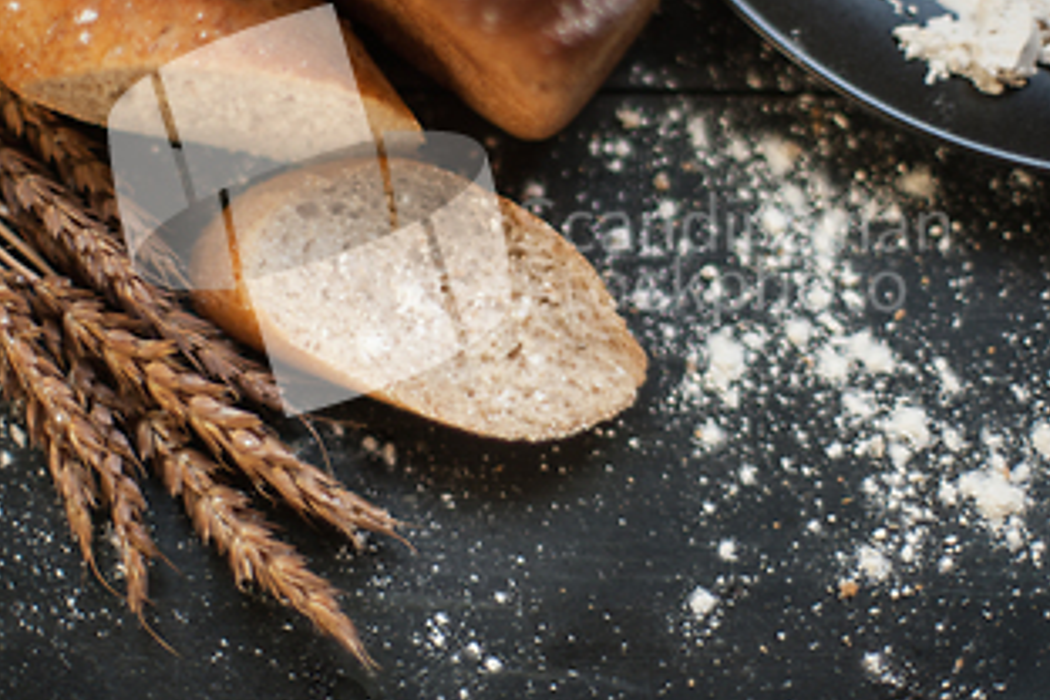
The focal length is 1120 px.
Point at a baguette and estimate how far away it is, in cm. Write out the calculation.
Position in the image: (405, 307)
Opposite edges: (206, 227), (644, 375)
Size in pixels = √((644 − 206)² + (375 − 227)²) = 462 px
Actual size ≈ 11.5 cm
Distance = focal length × actual size / size in pixels = 1120 × 11.5 / 462 = 27.9 cm
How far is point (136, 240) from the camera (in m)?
0.27
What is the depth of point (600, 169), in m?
0.30
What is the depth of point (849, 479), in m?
0.29
